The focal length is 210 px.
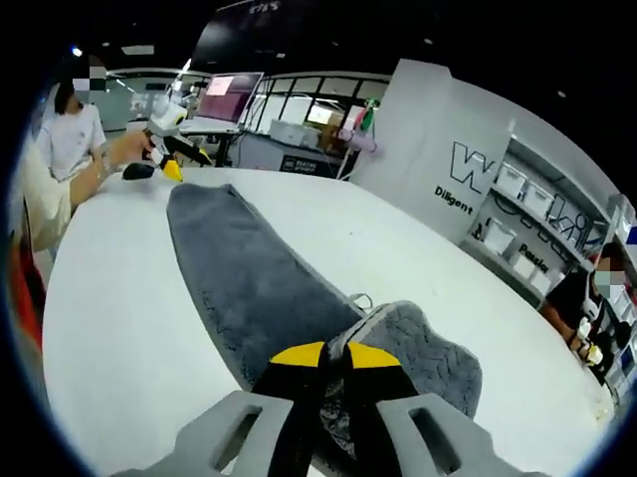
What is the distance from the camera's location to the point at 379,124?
2.406 m

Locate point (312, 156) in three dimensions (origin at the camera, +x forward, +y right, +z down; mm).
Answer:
(2338, -215, -1090)

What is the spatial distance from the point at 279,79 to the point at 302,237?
6.271 m

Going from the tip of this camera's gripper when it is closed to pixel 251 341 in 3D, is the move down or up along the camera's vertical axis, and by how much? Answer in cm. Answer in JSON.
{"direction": "down", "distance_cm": 2.9}

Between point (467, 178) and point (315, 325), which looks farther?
point (467, 178)

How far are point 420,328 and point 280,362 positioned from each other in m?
0.158

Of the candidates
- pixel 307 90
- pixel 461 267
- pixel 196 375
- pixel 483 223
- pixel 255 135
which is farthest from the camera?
pixel 307 90

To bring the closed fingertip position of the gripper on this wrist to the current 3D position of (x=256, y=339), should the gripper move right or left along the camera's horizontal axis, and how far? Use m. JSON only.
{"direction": "left", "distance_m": 0.078}

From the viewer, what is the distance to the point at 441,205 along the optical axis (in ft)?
7.590

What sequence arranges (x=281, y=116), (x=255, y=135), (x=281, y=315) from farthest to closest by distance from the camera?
(x=281, y=116), (x=255, y=135), (x=281, y=315)

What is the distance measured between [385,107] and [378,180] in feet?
3.455

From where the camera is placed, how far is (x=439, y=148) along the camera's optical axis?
2.148 metres

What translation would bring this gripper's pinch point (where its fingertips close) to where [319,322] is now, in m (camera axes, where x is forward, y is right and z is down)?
(0.091, -0.022, 0.026)

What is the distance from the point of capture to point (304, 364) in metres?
0.084

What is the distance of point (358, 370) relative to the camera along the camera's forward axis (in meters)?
0.081

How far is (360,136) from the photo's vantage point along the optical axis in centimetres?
215.1

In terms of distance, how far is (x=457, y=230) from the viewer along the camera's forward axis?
7.319 ft

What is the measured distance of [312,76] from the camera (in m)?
3.708

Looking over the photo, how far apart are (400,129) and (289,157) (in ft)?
4.821

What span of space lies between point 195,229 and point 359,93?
13.756ft

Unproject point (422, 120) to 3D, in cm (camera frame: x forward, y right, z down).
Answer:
(213.6, 117.5, -162.0)

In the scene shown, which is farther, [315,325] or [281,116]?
[281,116]

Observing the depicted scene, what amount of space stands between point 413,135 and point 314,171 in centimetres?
136.8

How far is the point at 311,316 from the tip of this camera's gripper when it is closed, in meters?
0.101

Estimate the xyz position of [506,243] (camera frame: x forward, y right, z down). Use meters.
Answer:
(1.532, 1.726, -0.037)

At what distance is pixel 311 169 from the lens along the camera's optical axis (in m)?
2.451

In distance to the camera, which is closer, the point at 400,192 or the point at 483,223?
the point at 483,223
